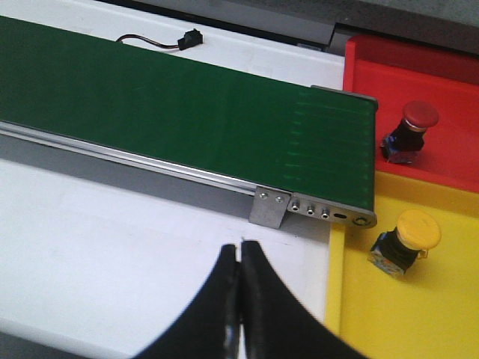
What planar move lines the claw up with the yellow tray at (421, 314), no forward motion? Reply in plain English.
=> To face the yellow tray head-on, the hand should translate 6.7 inches right and 7.1 inches down.
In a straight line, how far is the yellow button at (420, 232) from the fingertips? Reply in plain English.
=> The yellow button at (420, 232) sits 9.9 inches from the gripper's fingertips.
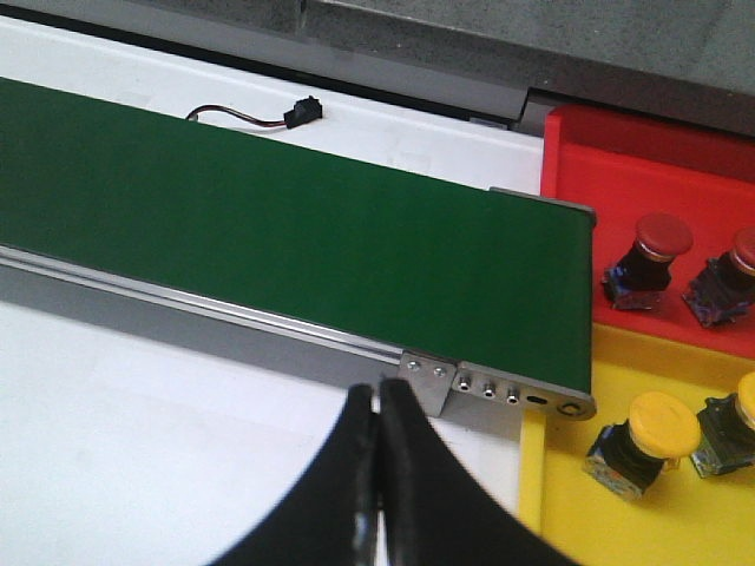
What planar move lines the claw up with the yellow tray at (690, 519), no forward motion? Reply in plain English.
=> To face the yellow tray head-on, the hand should translate 7.4 inches right and 7.8 inches down.
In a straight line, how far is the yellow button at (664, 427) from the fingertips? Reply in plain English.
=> The yellow button at (664, 427) sits 9.9 inches from the gripper's fingertips.
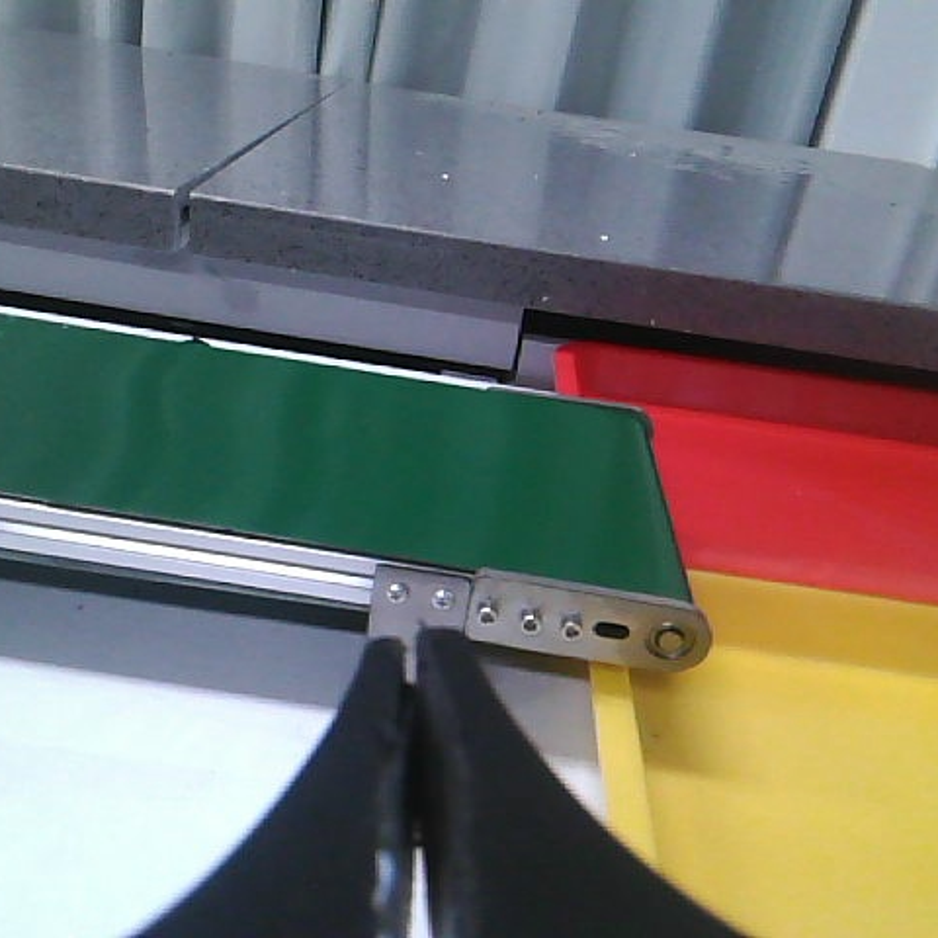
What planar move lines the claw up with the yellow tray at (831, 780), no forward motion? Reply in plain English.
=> To face the yellow tray head-on, the hand should translate 5.9 inches right and 6.5 inches down.
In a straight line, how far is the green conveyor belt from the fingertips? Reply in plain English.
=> The green conveyor belt sits 10.6 inches from the gripper's fingertips.
